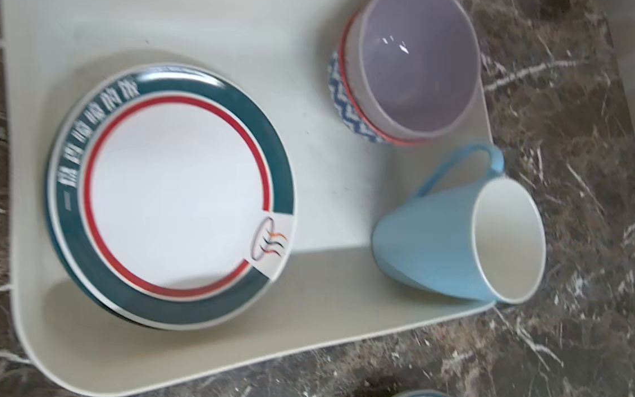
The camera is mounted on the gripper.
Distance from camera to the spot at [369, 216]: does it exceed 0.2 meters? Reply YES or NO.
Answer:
YES
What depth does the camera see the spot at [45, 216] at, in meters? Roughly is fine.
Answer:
about 0.20 meters
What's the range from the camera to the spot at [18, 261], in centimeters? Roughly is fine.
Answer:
about 16 centimeters
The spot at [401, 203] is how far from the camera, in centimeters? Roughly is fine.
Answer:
about 40 centimeters
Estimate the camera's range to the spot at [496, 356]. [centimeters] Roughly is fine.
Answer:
about 44 centimeters
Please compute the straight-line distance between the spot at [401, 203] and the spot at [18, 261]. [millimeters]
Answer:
about 330 millimeters
